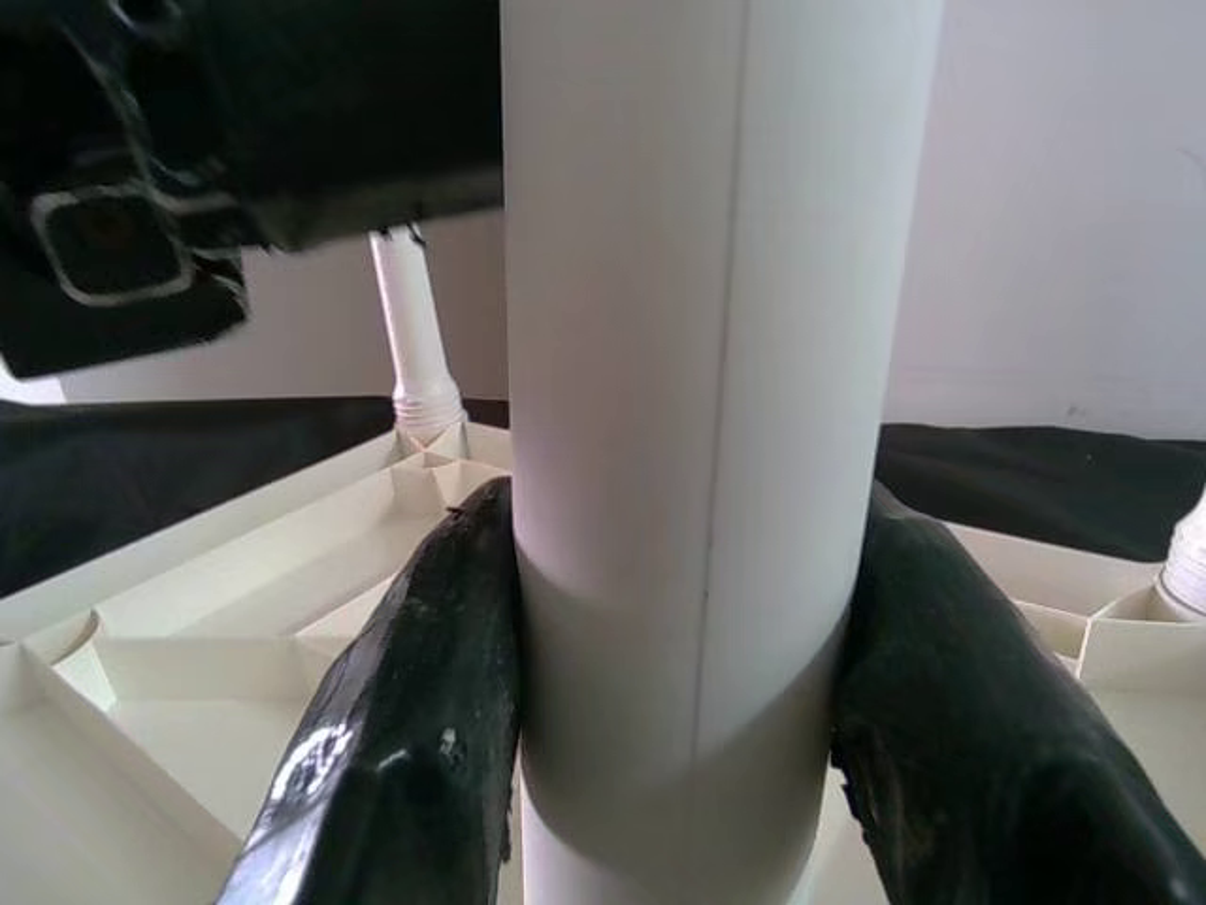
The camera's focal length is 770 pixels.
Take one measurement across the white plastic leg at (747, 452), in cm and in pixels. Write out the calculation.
True span ≈ 3.2 cm
Edges: (515, 452), (873, 452)
Apparent span = 873 − 515 = 358 px
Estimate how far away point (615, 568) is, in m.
0.07
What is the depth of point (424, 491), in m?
0.49
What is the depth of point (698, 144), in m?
0.06
